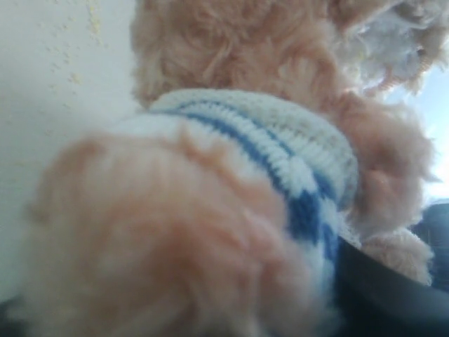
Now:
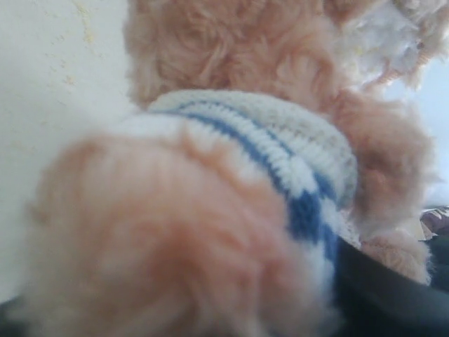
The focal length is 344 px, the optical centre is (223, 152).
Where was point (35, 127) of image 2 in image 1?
[38, 138]
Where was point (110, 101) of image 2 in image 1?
[118, 100]
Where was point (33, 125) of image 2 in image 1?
[35, 135]
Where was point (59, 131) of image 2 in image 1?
[65, 140]
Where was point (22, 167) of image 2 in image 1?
[24, 187]
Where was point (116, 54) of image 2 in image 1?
[123, 44]
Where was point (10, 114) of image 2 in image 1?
[10, 124]
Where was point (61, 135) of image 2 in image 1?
[67, 144]
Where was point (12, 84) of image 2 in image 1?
[10, 87]
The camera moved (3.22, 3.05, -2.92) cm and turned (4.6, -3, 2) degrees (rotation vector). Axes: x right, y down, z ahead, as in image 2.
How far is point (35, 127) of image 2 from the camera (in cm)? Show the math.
Same point in image 1: (38, 138)
Lens distortion: small
Without the rotation = (38, 138) rotated by (-4.6, 3, -2) degrees = (61, 172)
Parallax in y = 172 - 127 = 45 px
Pixels from centre = 172 - 152 = 20 px
Depth = (focal length * move down - pixels from centre * move ahead) / parallax = (344 * 3.05 - 20 * (-2.92)) / 45 = (1049.2 - (-58.4)) / 45 = 1107.6 / 45 = 24.6 cm
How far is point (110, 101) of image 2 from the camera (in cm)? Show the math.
Same point in image 1: (118, 100)
Lens distortion: small
Without the rotation = (118, 100) rotated by (-4.6, 3, -2) degrees = (137, 132)
Parallax in y = 132 - 101 = 31 px
Pixels from centre = 132 - 152 = -20 px
Depth = (focal length * move down - pixels from centre * move ahead) / parallax = (344 * 3.05 - (-20) * (-2.92)) / 31 = (1049.2 - 58.4) / 31 = 990.8 / 31 = 32.0 cm
